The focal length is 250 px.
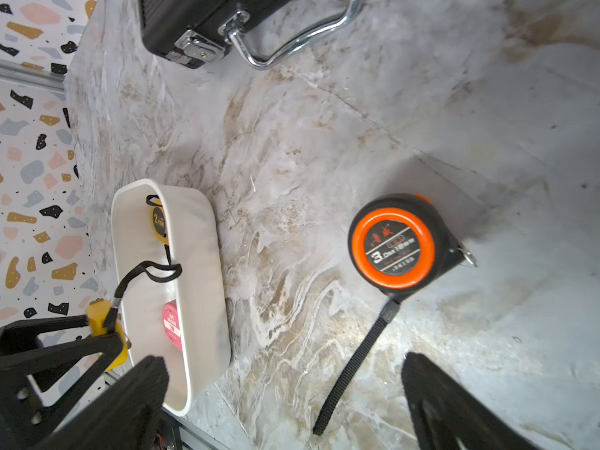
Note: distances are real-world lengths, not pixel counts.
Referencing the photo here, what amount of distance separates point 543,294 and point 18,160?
0.95 metres

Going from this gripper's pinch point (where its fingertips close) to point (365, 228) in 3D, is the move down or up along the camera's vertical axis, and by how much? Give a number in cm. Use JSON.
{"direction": "up", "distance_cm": 4.8}

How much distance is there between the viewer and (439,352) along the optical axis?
0.571 ft

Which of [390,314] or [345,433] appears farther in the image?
[345,433]

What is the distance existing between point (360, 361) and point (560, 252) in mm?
141

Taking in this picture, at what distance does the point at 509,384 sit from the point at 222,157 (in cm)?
29.1

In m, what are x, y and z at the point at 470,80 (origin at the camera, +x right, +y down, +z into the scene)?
(0.096, -0.077, 0.149)

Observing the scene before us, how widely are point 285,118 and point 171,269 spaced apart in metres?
0.17

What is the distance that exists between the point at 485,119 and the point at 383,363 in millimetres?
167

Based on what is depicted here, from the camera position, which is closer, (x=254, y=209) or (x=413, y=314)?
(x=413, y=314)

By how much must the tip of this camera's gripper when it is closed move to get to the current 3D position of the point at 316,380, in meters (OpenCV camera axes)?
(0.019, 0.085, 0.142)

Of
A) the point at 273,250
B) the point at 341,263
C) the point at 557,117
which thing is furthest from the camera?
the point at 273,250

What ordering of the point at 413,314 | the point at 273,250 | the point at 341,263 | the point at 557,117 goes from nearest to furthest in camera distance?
the point at 557,117
the point at 413,314
the point at 341,263
the point at 273,250

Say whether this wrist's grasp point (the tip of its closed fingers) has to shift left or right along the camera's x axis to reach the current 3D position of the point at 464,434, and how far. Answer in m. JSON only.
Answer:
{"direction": "right", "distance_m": 0.049}

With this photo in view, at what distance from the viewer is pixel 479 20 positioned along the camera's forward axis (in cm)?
14.4

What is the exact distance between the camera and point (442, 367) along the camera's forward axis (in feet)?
0.57

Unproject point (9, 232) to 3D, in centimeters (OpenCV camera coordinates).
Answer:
(-68.6, 1.7, 55.4)

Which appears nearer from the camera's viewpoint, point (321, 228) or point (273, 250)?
point (321, 228)

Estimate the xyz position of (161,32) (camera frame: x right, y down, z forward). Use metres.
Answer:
(-0.126, -0.163, 0.220)

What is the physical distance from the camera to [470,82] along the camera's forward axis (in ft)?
0.49

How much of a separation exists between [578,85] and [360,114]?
0.351ft

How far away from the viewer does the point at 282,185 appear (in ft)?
0.77

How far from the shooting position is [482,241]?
154 mm

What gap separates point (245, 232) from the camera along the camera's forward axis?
271 mm

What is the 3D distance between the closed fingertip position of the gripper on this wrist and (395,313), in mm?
114

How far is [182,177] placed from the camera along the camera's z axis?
1.093ft

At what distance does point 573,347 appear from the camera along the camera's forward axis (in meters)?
0.14
